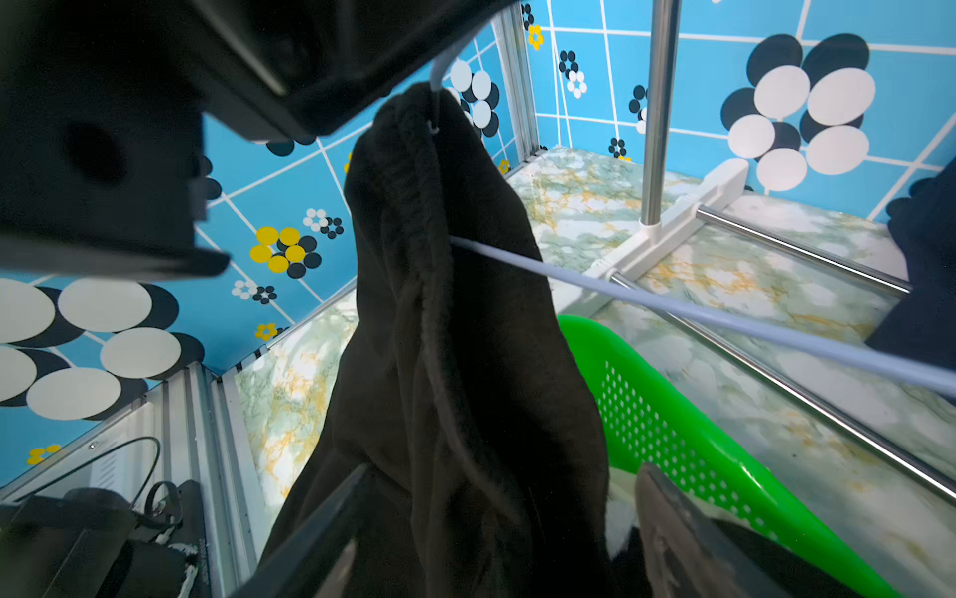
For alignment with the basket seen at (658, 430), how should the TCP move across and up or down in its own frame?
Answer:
right: 4.5 inches, down: 4.0 inches
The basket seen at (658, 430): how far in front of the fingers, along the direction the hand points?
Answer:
4.4 inches
